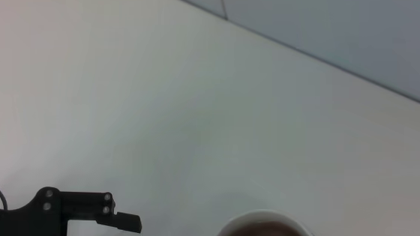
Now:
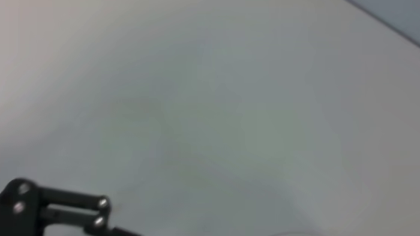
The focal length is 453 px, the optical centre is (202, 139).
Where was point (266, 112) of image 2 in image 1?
[237, 140]
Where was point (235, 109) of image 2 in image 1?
[213, 141]
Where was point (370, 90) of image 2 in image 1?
[316, 112]
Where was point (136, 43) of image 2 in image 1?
[130, 103]
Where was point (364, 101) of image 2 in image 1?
[312, 121]
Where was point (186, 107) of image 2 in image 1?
[174, 145]
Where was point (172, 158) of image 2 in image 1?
[166, 186]
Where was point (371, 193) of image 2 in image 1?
[325, 190]
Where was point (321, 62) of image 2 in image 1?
[276, 96]
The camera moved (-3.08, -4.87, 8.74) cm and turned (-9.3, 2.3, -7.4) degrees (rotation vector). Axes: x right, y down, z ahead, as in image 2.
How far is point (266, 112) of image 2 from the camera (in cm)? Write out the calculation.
In image 1: (237, 140)
Lens distortion: small
Corrected for the turn = (237, 140) rotated by (9.3, -2.3, 7.4) degrees = (223, 70)
Disparity in x = 223 - 266 = -43 px
Pixels from centre = 223 - 202 = 21 px
Depth = (focal length * move right - pixels from centre * move ahead) / disparity = (453 * (-3.08) - 21 * 8.74) / (-43) = (-1395.24 - 183.54) / (-43) = -1578.78 / (-43) = 36.7 cm
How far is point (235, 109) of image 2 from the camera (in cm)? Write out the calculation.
In image 1: (213, 141)
Lens distortion: small
Corrected for the turn = (213, 141) rotated by (9.3, -2.3, 7.4) degrees = (199, 67)
Disparity in y = 67 - 109 = -42 px
Pixels from centre = 67 - 139 = -72 px
Depth = (focal length * move down - pixels from centre * move ahead) / disparity = (453 * (-4.87) - (-72) * 8.74) / (-42) = (-2206.11 - (-629.28)) / (-42) = -1576.83 / (-42) = 37.5 cm
